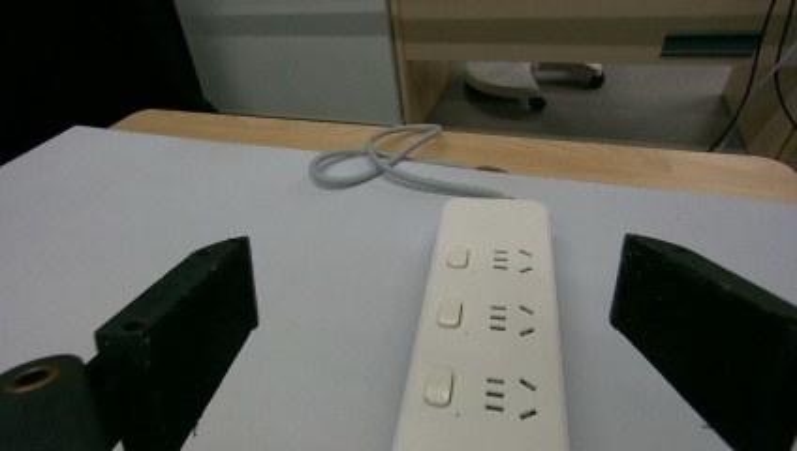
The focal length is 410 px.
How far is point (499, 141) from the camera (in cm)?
43.5
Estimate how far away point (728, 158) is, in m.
0.370
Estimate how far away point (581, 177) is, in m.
0.372
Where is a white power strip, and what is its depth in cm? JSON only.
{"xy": [485, 388], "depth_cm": 18.4}
